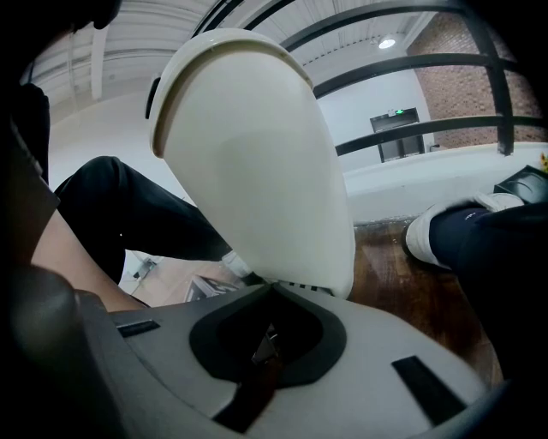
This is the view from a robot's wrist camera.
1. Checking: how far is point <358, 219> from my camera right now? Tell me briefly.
From the lens, point <358, 219> is about 36 cm away.
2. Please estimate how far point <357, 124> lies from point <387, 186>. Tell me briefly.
The actual distance between point <357, 124> and point <387, 186> is close to 597 cm.
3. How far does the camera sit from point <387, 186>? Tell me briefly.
Point <387, 186> sits 29 cm from the camera.
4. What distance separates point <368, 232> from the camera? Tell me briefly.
The distance from the camera to point <368, 232> is 33 cm.
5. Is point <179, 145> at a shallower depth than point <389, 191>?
Yes.
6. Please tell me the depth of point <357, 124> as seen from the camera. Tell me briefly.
The distance between the lens and point <357, 124> is 394 cm.
